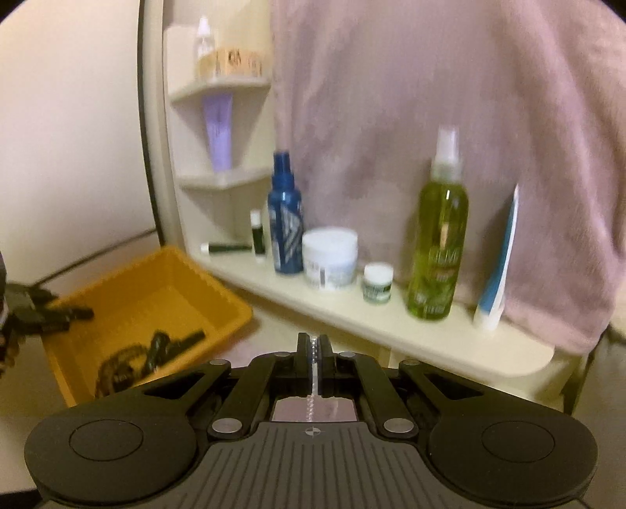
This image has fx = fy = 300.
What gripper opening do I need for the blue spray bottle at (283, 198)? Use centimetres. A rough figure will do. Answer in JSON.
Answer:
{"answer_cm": 4}
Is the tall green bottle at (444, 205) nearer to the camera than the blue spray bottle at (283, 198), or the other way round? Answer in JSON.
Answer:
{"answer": "tall green bottle"}
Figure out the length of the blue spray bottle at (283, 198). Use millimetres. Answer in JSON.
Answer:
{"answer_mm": 155}
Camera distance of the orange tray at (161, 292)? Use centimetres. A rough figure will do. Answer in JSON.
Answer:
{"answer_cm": 47}
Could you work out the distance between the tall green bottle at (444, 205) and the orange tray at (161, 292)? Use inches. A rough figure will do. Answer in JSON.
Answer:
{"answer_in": 18}
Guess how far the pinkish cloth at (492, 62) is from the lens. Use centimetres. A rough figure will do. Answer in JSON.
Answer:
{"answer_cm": 18}
